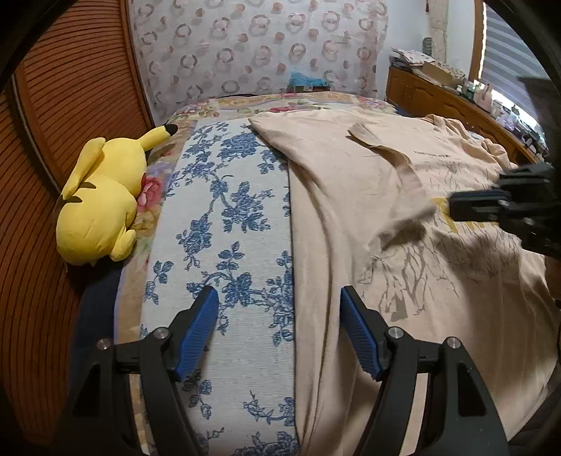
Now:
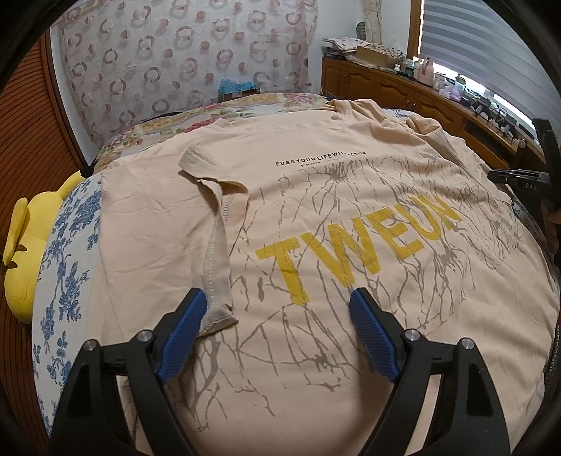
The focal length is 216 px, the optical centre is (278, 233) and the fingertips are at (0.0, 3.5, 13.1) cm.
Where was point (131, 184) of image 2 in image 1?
[305, 133]
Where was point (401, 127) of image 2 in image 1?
[481, 147]
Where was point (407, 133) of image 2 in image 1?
[485, 152]
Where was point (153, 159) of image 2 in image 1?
[311, 120]
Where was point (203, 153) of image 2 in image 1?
[369, 129]
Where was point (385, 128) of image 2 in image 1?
[471, 145]
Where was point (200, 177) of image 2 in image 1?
[373, 145]
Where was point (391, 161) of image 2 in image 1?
[478, 169]
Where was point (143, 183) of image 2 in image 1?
[317, 136]
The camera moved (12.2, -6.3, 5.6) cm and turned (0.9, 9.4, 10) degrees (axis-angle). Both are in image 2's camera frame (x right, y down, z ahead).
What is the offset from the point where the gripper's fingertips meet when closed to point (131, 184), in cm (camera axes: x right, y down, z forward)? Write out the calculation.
Same point in image 1: (305, 133)
Lens distortion: too large to triangulate
Depth by eye ≈ 18.0 cm
Right of the camera ≈ -15.1 cm
Down from the camera ≈ -5.0 cm
From the fingertips = (right, down, depth) - fingertips = (-15.1, -5.0, 18.0) - (0.0, 3.5, 13.1) = (-15.1, -8.5, 4.9) cm
Would closing now pinch that exact spot? no
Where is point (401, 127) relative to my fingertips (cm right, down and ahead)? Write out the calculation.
Same point in image 1: (481, 147)
Lens distortion: too large to triangulate
Depth by eye ≈ 23.2 cm
Right of the camera ≈ 16.7 cm
Down from the camera ≈ -14.3 cm
From the fingertips = (right, down, depth) - fingertips = (16.7, -14.3, 23.2) - (0.0, 3.5, 13.1) = (16.7, -17.8, 10.1) cm
Would closing now pinch that exact spot? no
